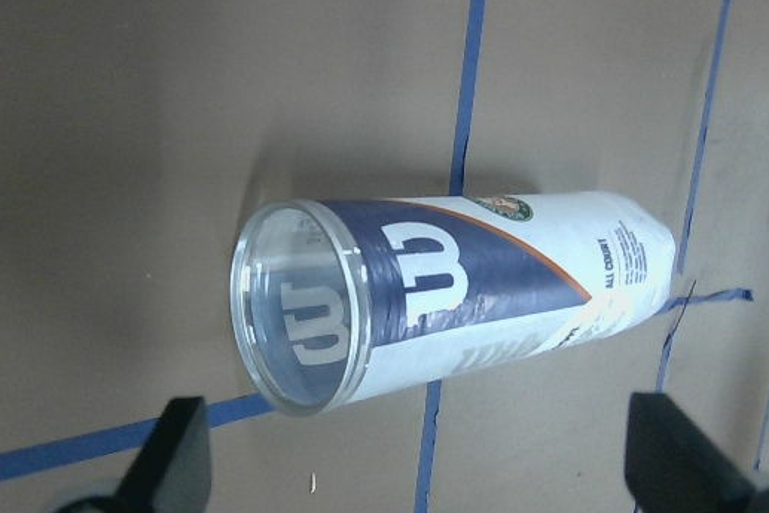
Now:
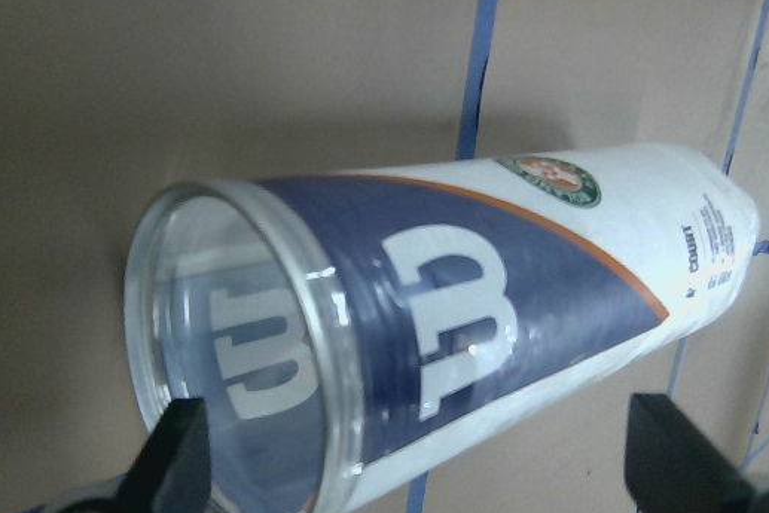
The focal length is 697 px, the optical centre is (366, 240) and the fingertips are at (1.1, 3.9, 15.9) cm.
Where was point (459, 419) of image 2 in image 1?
[434, 334]
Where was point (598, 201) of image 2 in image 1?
[529, 218]
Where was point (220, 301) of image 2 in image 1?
[287, 291]
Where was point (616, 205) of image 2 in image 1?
[544, 221]
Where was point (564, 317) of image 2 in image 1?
[500, 281]
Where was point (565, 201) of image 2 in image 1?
[505, 217]
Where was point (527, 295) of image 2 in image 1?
[475, 266]
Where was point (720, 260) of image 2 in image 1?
[634, 265]
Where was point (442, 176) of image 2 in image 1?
[425, 201]
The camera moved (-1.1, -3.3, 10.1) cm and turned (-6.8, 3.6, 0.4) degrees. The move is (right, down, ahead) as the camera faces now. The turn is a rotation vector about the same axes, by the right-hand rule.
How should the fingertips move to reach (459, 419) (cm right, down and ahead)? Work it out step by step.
Match in image 1: (434, 334)
Lens distortion: small
Without the rotation = (434, 334) rotated by (6.8, -3.6, -0.4) degrees = (390, 250)
Disparity in y = 250 - 419 = -169 px
Pixels from centre = 250 - 240 = 10 px
Depth = (focal length * move down - pixels from centre * move ahead) / disparity = (697 * (-3.3) - 10 * 10.1) / (-169) = (-2300.1 - 101) / (-169) = -2401.1 / (-169) = 14.2 cm
Right of the camera = (x - centre x) * depth / focal length = (459 - 366) * 14.2 / 697 = 1.9 cm
Down from the camera = (y - centre y) * depth / focal length = (419 - 240) * 14.2 / 697 = 3.6 cm
From the fingertips = (right, down, depth) - fingertips = (1.9, 3.6, 14.2) - (1.1, 3.9, 15.9) = (0.8, -0.3, -1.7) cm
Between the fingers? yes
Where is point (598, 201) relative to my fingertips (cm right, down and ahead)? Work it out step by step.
Match in image 1: (529, 218)
Lens distortion: small
Without the rotation = (529, 218) rotated by (6.8, -3.6, -0.4) degrees = (484, 134)
Disparity in x = 484 - 598 = -114 px
Pixels from centre = 484 - 366 = 118 px
Depth = (focal length * move right - pixels from centre * move ahead) / disparity = (697 * (-1.1) - 118 * 10.1) / (-114) = (-766.7 - 1191.8) / (-114) = -1958.5 / (-114) = 17.2 cm
Right of the camera = (x - centre x) * depth / focal length = (598 - 366) * 17.2 / 697 = 5.7 cm
Down from the camera = (y - centre y) * depth / focal length = (201 - 240) * 17.2 / 697 = -1.0 cm
From the fingertips = (right, down, depth) - fingertips = (5.7, -1.0, 17.2) - (1.1, 3.9, 15.9) = (4.6, -4.9, 1.3) cm
Between the fingers? no
